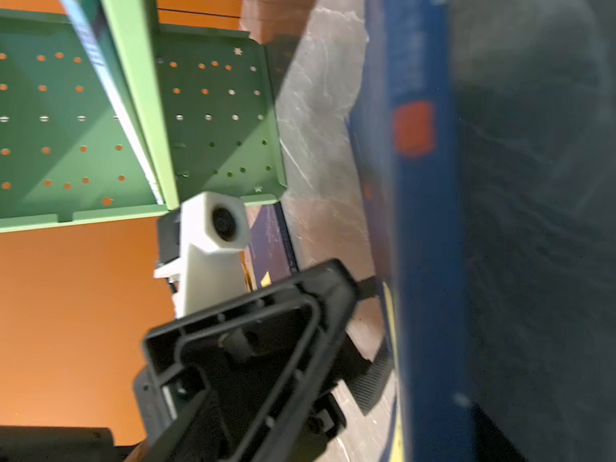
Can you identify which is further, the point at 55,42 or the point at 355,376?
the point at 55,42

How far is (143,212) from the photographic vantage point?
0.342 m

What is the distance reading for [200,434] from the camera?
0.284 feet

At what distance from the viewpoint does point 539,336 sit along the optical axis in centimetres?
11.8

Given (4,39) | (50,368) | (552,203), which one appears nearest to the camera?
(552,203)

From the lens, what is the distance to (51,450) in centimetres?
16.5

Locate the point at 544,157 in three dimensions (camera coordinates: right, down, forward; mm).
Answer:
(78, -23, 107)

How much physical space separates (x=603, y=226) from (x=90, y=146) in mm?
396

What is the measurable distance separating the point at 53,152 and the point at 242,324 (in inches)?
12.55

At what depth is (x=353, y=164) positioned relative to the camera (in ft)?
0.768

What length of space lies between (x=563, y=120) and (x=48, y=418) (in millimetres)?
892

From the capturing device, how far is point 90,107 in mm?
352

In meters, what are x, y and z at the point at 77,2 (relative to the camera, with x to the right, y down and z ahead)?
(-0.068, -0.064, 0.104)

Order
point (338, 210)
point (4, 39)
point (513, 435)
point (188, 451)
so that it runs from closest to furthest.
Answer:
1. point (188, 451)
2. point (513, 435)
3. point (338, 210)
4. point (4, 39)

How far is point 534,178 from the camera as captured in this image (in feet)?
0.365

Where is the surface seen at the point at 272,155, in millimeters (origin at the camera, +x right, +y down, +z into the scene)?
(-40, -83, 400)

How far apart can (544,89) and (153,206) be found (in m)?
0.332

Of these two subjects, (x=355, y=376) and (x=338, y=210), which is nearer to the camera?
(x=355, y=376)

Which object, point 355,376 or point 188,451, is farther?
point 355,376

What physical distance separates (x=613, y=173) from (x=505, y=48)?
0.054 m

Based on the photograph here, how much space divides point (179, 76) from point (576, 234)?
39.5 centimetres

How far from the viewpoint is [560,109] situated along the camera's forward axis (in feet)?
0.327

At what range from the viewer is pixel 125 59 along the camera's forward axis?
12.7 centimetres
